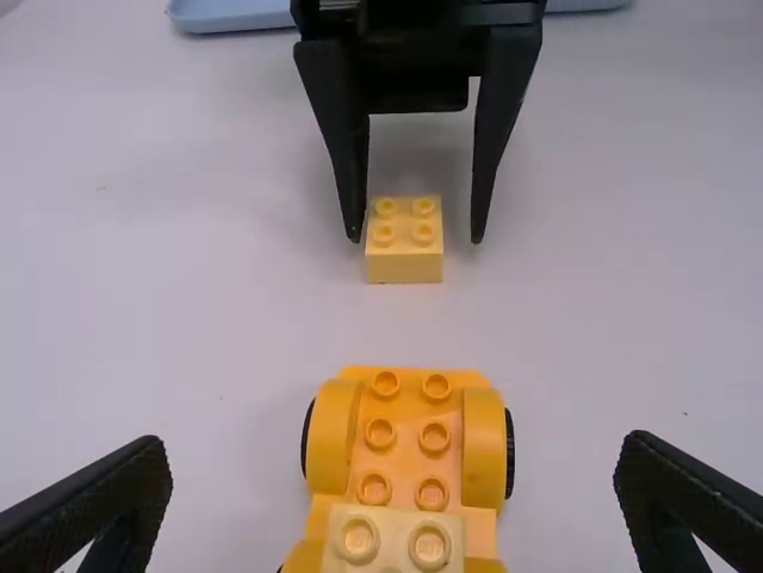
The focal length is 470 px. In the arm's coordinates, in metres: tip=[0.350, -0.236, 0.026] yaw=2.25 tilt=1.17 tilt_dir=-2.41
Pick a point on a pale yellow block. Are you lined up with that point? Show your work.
Pale yellow block: at (394, 543)
Spot straight below the gripper: (406, 497)
Error right in the picture ≈ -0.003 m
Error up in the picture ≈ -0.010 m
Picture right, in the arm's axes = (cos(yaw), sin(yaw)) = (cos(2.25), sin(2.25)) = (-0.628, 0.778)
Picture up, in the arm's axes = (-sin(yaw), cos(yaw)) = (-0.778, -0.628)
Move = error right × picture right + error up × picture up = -0.003 × (-0.628, 0.778) + (-0.010) × (-0.778, -0.628) = (0.010, 0.004) m
Goal = tip + move = (0.350, -0.236) + (0.010, 0.004) = (0.360, -0.232) m
Length of the move = √(0.010² + 0.004²) = 0.011 m
Lined up (within 0.02 m)? 0.011 < 0.02, so yes
